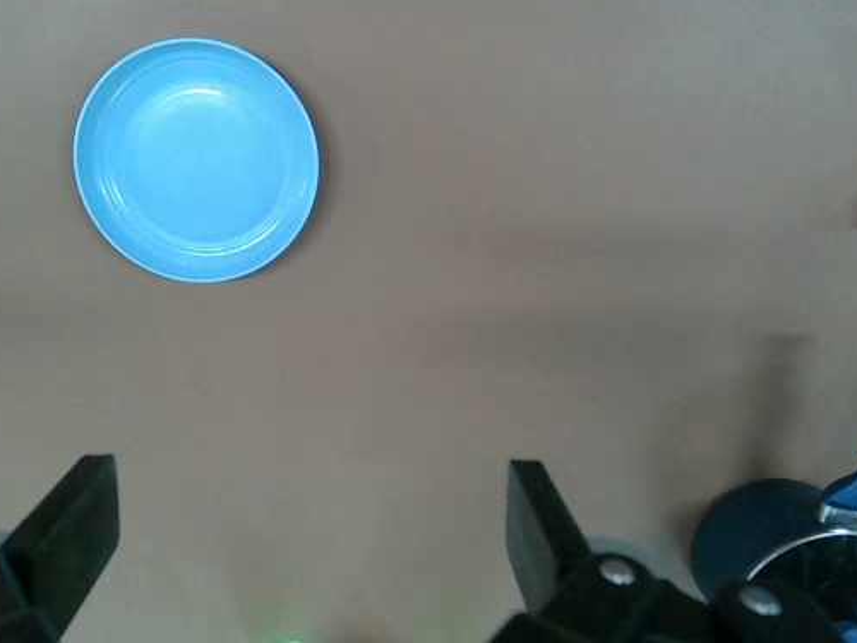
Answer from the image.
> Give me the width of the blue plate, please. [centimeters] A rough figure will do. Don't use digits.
twenty centimetres
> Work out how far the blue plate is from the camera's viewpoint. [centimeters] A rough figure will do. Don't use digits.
fifty-five centimetres
